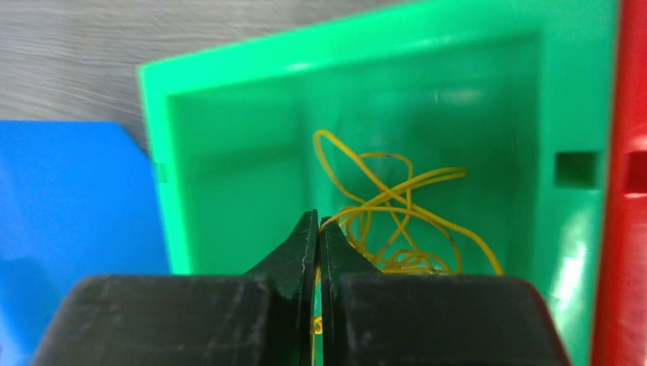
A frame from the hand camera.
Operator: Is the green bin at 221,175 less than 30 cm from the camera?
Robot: yes
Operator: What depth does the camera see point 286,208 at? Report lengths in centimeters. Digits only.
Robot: 15.7
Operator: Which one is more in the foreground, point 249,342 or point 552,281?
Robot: point 249,342
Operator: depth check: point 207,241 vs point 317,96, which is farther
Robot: point 317,96
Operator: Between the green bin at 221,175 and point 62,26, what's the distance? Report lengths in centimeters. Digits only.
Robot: 25.2
